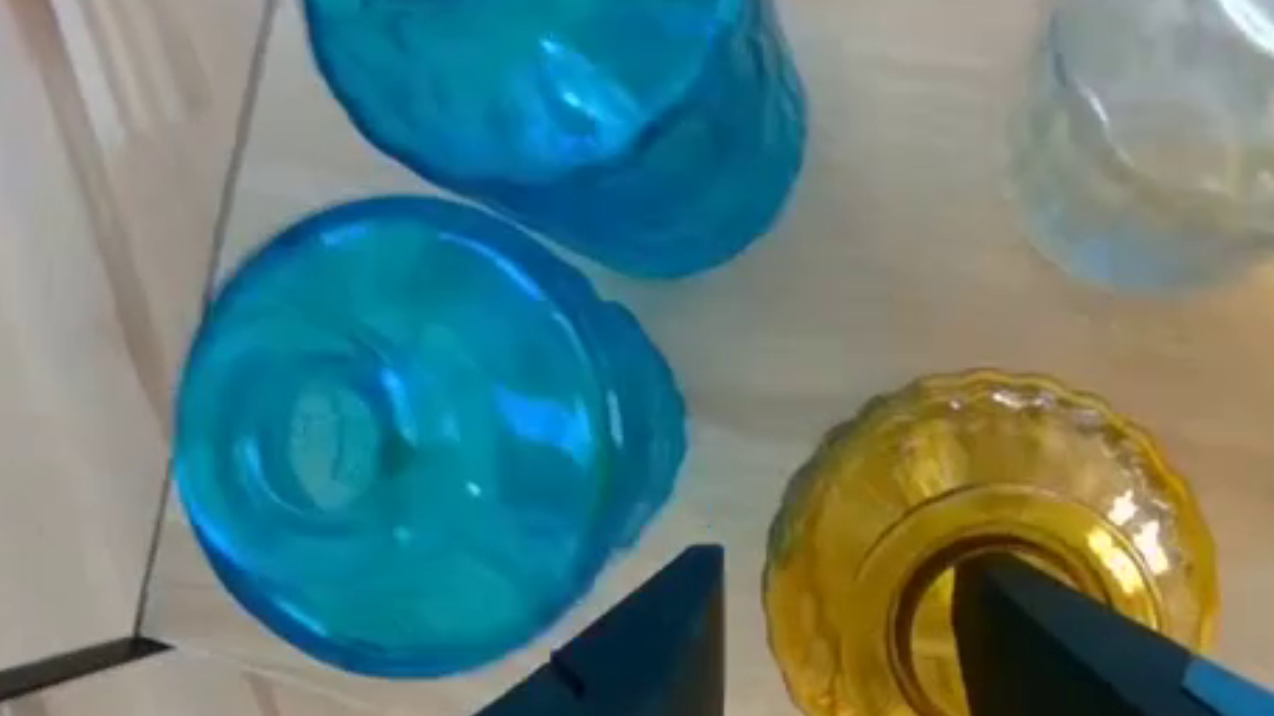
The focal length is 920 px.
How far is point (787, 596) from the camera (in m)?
0.120
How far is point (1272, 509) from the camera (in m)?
0.186
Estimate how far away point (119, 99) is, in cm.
27.2
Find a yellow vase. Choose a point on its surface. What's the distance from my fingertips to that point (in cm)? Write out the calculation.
Where the fingertips would meet: at (859, 582), depth ≈ 10.9 cm
Yellow vase: at (986, 461), depth ≈ 11.2 cm
Ahead = object depth - fingertip depth = 11.2 - 10.9 = 0.3 cm
Right of the fingertips ≈ 1.6 cm
Down from the fingertips ≈ -1.4 cm
Total distance = √(ahead² + right² + down²) = √(0.3² + 1.6² + (-1.4)²) = 2.1 cm
